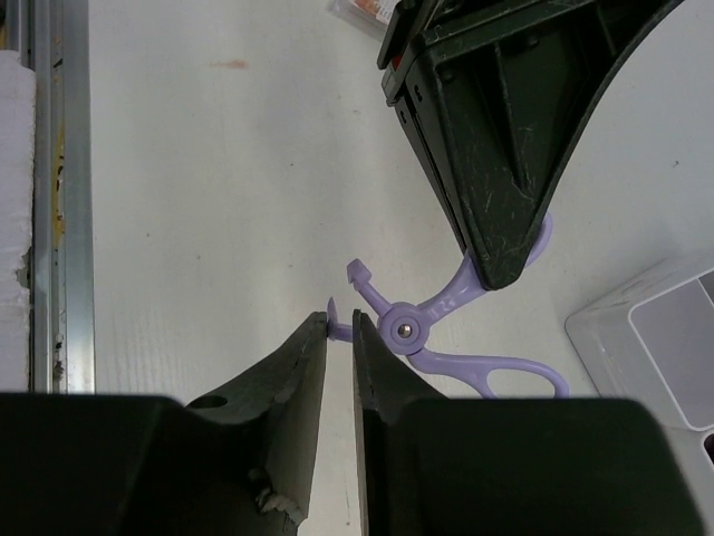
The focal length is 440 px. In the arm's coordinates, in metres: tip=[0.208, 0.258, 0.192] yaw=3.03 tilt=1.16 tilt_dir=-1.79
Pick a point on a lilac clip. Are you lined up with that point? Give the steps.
Lilac clip: pixel (407, 327)
Where the gripper would land if lowered vertically: (288, 358)
Gap right in the image ≈ 0.028 m
Gap up in the image ≈ 0.000 m
Image right, in the arm's axes = (cos(yaw), sin(yaw)) = (cos(3.03), sin(3.03)) = (-0.994, 0.111)
Image up, in the arm's axes = (-sin(yaw), cos(yaw)) = (-0.111, -0.994)
Move = gap right × image right + gap up × image up = 0.028 × (-0.994, 0.111) + 0.000 × (-0.111, -0.994) = (-0.028, 0.003) m
Goal = tip + move = (0.208, 0.258) + (-0.028, 0.003) = (0.180, 0.261) m
Length of the move = √((-0.028)² + 0.003²) = 0.028 m
Lined up (within 0.02 m)? 0.028 ≥ 0.02, so no
